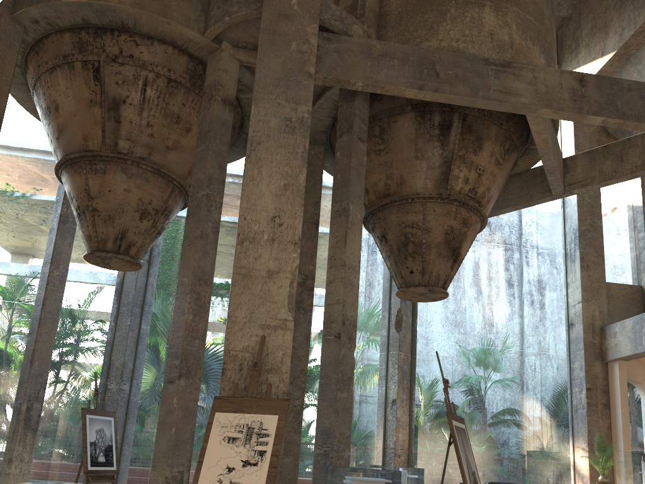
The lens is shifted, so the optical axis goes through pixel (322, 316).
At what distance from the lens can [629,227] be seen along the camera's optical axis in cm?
4530

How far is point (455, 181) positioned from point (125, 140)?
4.70 meters

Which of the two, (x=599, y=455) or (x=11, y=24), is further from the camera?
(x=599, y=455)

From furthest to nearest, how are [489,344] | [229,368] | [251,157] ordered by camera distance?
[489,344] > [251,157] > [229,368]

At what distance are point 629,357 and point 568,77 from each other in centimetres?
567

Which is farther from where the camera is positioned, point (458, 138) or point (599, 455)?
point (599, 455)

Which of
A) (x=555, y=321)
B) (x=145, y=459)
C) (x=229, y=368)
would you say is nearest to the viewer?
(x=229, y=368)

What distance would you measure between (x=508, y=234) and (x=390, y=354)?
156ft

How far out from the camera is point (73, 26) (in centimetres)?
727

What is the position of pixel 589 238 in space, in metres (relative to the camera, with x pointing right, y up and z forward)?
(5.71, 1.68, 11.84)

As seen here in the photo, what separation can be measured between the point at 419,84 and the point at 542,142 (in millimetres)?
2173

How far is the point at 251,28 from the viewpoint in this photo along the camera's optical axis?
724cm

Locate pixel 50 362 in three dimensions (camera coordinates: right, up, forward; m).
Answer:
(-4.53, -0.76, 9.21)

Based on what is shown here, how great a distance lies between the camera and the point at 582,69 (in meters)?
12.3

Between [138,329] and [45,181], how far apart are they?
3900 cm

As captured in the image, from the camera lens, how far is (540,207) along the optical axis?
1161 inches

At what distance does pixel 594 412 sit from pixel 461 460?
25.4ft

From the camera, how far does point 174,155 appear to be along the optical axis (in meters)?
7.96

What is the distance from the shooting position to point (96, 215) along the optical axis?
7.78 meters

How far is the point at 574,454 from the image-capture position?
1121 cm

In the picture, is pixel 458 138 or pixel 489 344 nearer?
pixel 458 138

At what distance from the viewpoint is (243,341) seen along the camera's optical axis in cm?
514

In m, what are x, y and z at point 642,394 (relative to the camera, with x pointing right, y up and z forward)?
(25.41, -6.19, 44.00)
